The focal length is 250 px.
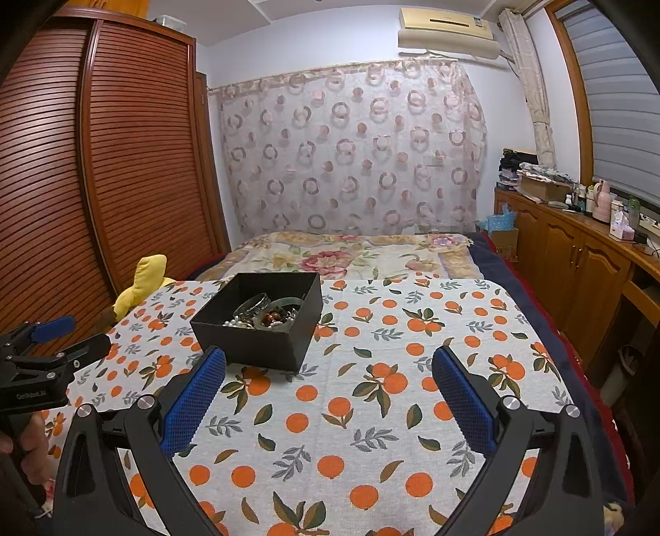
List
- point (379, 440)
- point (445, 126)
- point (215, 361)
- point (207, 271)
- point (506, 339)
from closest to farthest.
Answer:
point (215, 361), point (379, 440), point (506, 339), point (207, 271), point (445, 126)

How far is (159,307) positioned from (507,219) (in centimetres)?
201.6

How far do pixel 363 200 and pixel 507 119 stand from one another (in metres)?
1.55

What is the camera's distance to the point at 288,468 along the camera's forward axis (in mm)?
161

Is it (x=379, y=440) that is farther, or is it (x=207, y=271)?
(x=207, y=271)

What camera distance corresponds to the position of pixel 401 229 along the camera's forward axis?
2114 millimetres

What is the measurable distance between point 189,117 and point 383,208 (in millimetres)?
1627

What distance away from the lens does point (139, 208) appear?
81.1 centimetres

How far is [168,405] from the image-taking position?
6.3 centimetres

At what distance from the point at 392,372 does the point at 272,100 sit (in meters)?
2.29

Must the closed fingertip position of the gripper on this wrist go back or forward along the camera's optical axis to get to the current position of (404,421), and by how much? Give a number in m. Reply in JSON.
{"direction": "forward", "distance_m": 0.062}

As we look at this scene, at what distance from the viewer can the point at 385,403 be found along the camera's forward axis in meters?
0.21

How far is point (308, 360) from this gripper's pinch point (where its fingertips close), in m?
0.16

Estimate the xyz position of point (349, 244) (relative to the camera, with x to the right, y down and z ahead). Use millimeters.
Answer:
(114, -189, 1399)

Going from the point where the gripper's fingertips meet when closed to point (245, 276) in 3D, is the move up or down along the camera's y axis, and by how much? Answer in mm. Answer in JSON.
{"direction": "up", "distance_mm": 39}

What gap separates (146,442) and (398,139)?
7.144ft

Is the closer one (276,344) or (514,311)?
(276,344)

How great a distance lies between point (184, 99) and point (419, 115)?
1.70 metres

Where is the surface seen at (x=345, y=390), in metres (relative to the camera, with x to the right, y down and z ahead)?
(0.016, 0.110, 0.233)

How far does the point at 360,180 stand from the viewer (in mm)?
1991

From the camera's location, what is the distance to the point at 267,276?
35.7 cm

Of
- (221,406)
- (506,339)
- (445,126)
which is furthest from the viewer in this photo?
(445,126)

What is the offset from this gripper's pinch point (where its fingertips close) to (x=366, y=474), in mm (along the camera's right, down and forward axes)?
(28, 115, 22)

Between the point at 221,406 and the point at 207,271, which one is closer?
the point at 221,406

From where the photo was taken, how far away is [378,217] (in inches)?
82.74

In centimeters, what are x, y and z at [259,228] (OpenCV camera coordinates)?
(-65.3, -47.2, 232.2)

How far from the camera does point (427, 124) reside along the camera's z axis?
1.66m
